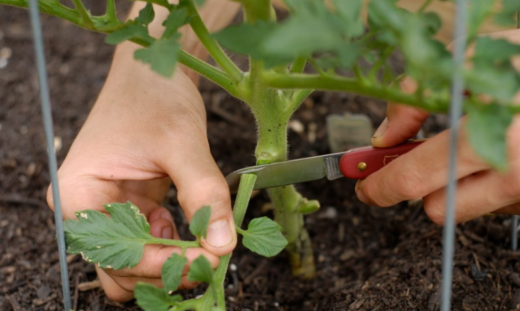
Prompt: What's the range from the camera to the pocket knife? Answer in a sentence.
Response: The depth is 21.4 in.

Prompt: Is the green leaflet at (109,235) further away from the camera than the thick main stem at (286,193)? Write 1 for yes and 0 for no.
Response: 0

Prompt: how much further back is the spot at pixel (351,247) compared to the spot at pixel (86,195)
Tell me briefly.
Response: 6.3 in farther.

Prompt: the depth at the spot at pixel (133,66)? Tell me briefly.
Response: About 24.1 in.

Prompt: what depth is the spot at pixel (149,78) at
Tell me briefly.
Response: Looks like 23.3 in.

